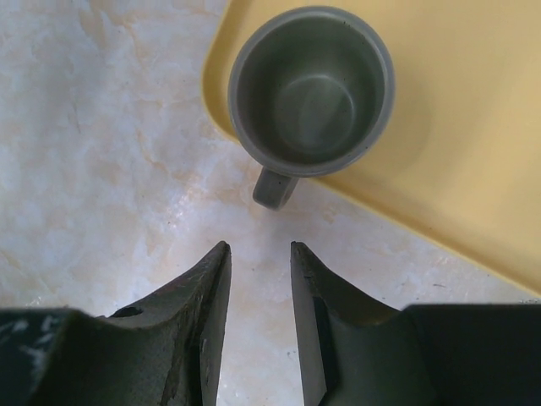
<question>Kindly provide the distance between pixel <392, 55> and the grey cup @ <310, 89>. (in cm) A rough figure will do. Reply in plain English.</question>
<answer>The real-world distance between pixel <392, 55> and the grey cup @ <310, 89> is approximately 5 cm.</answer>
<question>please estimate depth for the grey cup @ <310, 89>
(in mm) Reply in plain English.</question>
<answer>The range from the camera to the grey cup @ <310, 89> is 176 mm.</answer>
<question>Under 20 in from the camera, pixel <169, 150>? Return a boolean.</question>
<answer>True</answer>
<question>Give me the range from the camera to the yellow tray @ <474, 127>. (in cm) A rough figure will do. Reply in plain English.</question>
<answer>Looking through the camera, the yellow tray @ <474, 127> is about 17 cm away.</answer>
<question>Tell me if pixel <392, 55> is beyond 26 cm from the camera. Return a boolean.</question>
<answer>False</answer>
